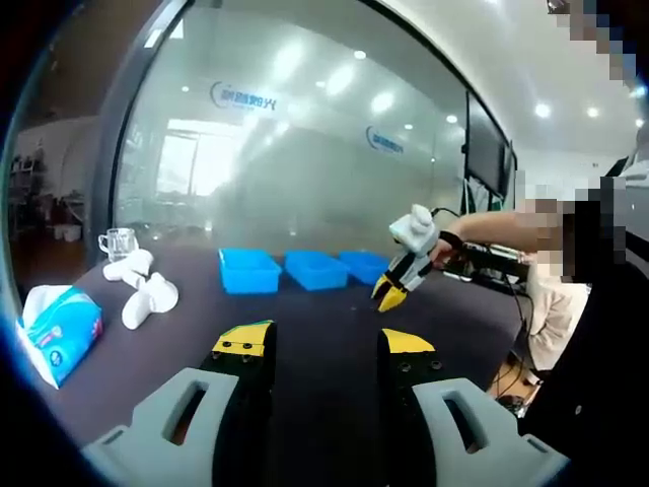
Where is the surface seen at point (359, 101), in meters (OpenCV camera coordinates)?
(0.129, -0.590, 0.799)

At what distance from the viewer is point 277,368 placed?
21.2 cm

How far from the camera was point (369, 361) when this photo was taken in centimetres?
24.7

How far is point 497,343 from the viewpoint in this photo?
0.271 meters

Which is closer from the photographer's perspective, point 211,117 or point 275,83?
point 211,117

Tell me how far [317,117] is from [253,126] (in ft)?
0.830

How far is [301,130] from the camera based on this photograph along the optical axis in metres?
0.703

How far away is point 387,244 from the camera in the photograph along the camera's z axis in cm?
103.5

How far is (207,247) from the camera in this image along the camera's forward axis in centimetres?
61.8

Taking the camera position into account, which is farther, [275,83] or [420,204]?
[420,204]

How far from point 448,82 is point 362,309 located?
1.735m

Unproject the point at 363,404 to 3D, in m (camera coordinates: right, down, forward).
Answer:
(0.035, 0.174, 0.170)

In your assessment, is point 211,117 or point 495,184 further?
point 495,184

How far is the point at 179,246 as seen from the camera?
0.567 metres

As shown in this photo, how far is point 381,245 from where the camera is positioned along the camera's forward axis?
101.1 cm

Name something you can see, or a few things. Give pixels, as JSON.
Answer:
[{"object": "frosted glass wall", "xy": [304, 162]}]

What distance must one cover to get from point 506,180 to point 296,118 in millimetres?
1259

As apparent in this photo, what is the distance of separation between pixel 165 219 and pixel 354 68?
3.185 ft
